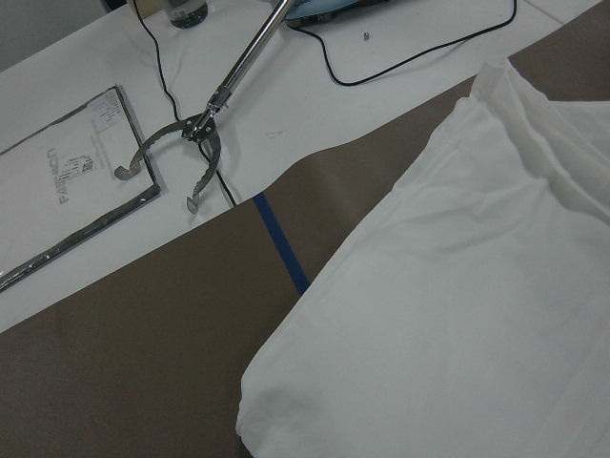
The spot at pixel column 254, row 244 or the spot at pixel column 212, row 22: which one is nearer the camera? the spot at pixel column 254, row 244
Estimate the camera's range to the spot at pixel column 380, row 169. around 35.3 centimeters
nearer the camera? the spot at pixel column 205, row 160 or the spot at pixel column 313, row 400 the spot at pixel column 313, row 400
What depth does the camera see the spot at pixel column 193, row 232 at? around 36.6 centimeters
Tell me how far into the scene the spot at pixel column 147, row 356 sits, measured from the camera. around 31.9 centimeters
